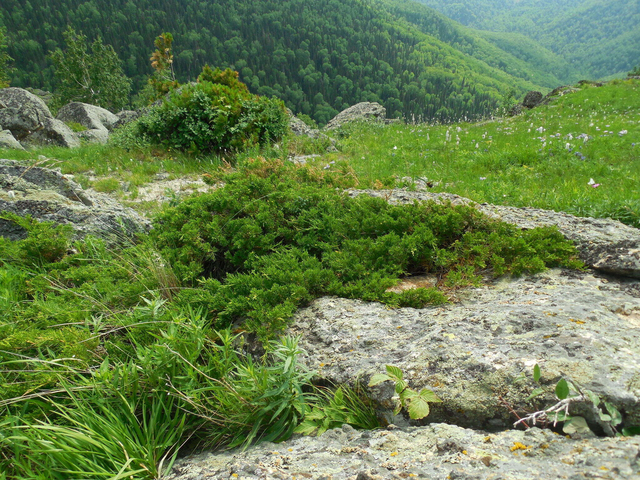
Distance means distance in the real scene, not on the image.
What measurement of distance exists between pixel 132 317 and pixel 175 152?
7749mm

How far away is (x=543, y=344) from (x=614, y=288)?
130cm

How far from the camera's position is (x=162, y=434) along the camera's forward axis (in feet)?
6.88

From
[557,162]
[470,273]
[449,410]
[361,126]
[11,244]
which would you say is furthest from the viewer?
[361,126]

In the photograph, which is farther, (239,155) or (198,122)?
(198,122)

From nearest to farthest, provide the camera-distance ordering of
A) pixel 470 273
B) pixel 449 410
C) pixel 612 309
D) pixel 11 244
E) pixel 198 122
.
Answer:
pixel 449 410, pixel 612 309, pixel 470 273, pixel 11 244, pixel 198 122

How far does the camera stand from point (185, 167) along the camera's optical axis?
332 inches

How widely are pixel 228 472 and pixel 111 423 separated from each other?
88 cm

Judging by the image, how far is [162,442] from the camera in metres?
2.03

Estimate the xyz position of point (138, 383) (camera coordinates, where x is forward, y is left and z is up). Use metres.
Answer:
(2.22, 1.25, -0.99)

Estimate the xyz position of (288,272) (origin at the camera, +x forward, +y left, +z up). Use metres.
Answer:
(3.19, 0.31, -0.32)

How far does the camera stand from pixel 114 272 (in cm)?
361

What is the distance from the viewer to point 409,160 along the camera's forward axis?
8.24 metres

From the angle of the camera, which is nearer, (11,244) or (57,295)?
(57,295)

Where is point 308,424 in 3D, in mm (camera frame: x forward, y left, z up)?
(2023, 74, -1159)

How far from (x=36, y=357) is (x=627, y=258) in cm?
490

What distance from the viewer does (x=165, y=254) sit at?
378 cm

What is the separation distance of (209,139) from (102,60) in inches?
2668

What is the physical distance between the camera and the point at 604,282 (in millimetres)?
2740

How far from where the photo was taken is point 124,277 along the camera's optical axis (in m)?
3.67

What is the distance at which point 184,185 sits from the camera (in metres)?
7.39

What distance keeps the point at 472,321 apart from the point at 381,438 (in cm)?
109

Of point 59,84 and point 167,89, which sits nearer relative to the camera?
point 167,89
